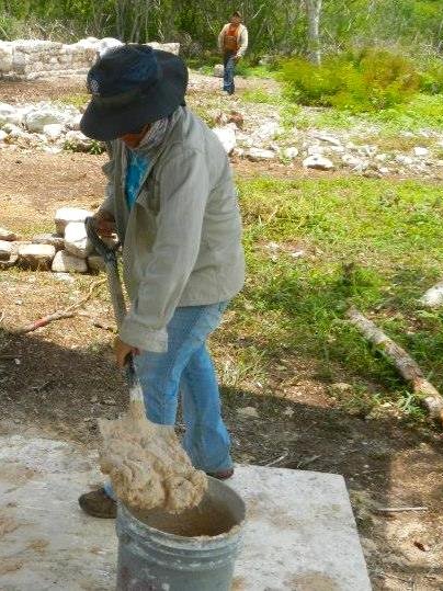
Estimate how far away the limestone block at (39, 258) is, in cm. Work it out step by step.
Opposite edges: (17, 255), (55, 255)
Real size: about 31.2 cm
Apparent size = 55 - 17 = 38 px
Focal length: about 800 px
Distance = focal length * real size / apparent size = 800 * 31.2 / 38 = 656.8 cm
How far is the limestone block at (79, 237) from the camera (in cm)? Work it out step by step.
Opposite edges: (80, 221), (80, 258)
Real size: about 29.5 cm
Apparent size = 258 - 221 = 37 px
Distance = focal length * real size / apparent size = 800 * 29.5 / 37 = 637.8 cm
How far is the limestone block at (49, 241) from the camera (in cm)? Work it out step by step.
Opposite edges: (32, 238), (64, 245)
Real size: about 27.9 cm
Apparent size = sqrt((64 - 32)^2 + (245 - 238)^2) = 33 px
Distance = focal length * real size / apparent size = 800 * 27.9 / 33 = 676.4 cm
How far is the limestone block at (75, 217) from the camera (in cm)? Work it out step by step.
Opposite edges: (56, 233), (90, 211)
Real size: about 35.1 cm
Apparent size = sqrt((90 - 56)^2 + (233 - 211)^2) = 40 px
Distance = focal length * real size / apparent size = 800 * 35.1 / 40 = 702.0 cm
